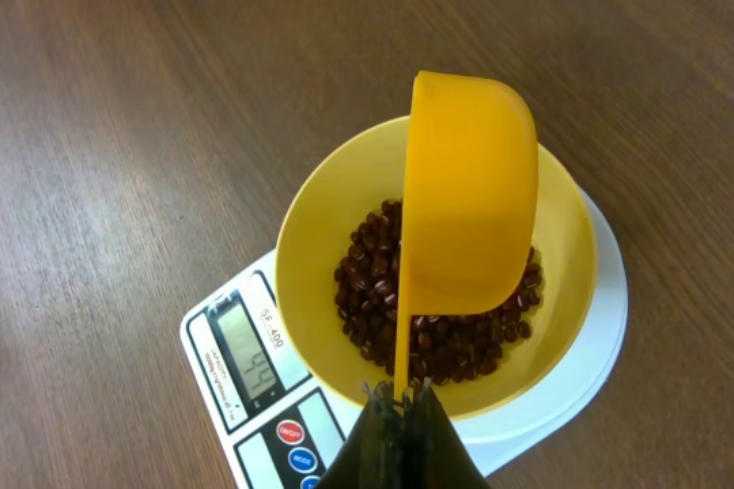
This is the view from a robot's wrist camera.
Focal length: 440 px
1. Operator check: the scoop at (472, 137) left or right of TCP?
A. right B. left
A.
2. Are the gripper and the bowl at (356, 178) aligned to within 0.5 in?
A. No B. Yes
A.
3. pointing at the scale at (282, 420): required horizontal and vertical move
A. left 2.5 in, down 3.9 in B. right 2.5 in, down 3.9 in C. right 2.5 in, up 3.9 in D. left 2.5 in, up 3.9 in
A.
4. how far till the fingertips are even with the bowl
A. 4.7 in B. 8.5 in
A.
